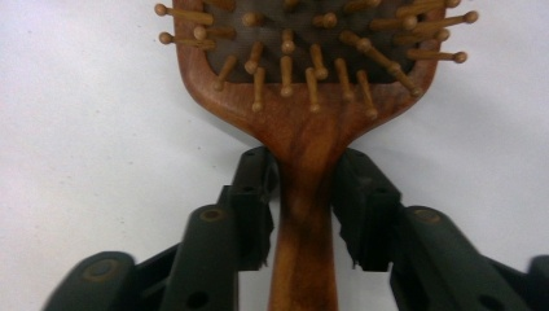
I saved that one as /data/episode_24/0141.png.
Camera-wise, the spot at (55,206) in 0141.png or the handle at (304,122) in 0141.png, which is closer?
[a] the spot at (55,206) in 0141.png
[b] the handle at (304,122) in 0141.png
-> b
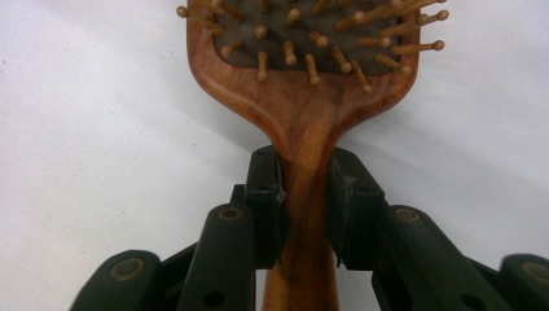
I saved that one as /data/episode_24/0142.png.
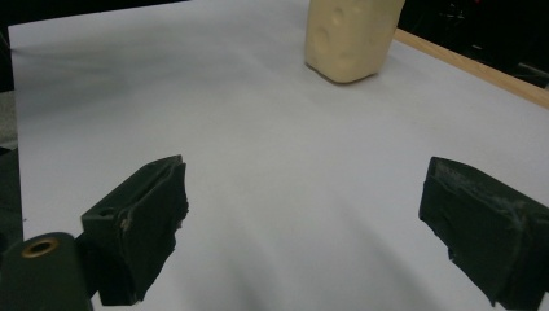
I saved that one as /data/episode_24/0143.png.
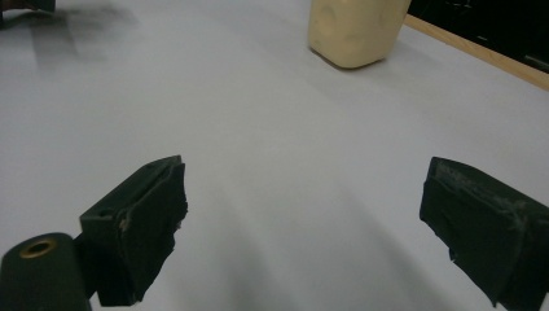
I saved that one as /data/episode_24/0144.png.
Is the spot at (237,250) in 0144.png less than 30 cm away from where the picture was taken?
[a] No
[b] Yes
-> b
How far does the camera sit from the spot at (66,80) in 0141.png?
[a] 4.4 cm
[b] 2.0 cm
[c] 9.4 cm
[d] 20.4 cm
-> c
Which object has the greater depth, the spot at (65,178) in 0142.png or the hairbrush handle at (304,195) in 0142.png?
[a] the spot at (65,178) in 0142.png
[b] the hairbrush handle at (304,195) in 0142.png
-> a
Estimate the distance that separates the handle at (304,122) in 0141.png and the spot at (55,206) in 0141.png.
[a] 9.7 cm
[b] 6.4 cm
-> a
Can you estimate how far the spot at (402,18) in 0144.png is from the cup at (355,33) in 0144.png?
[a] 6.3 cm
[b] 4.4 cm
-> a
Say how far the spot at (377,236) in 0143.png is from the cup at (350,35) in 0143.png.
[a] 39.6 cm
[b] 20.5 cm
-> b
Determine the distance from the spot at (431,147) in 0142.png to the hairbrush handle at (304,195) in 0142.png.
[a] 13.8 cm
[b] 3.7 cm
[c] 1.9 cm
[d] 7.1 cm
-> d
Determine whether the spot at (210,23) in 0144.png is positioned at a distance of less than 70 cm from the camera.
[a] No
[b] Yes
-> b
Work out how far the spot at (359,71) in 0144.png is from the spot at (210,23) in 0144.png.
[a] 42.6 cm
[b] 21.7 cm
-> b
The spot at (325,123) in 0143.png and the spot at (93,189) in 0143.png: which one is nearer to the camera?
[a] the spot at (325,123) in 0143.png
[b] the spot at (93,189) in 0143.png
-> b
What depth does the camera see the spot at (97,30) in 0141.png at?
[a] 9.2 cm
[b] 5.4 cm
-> a
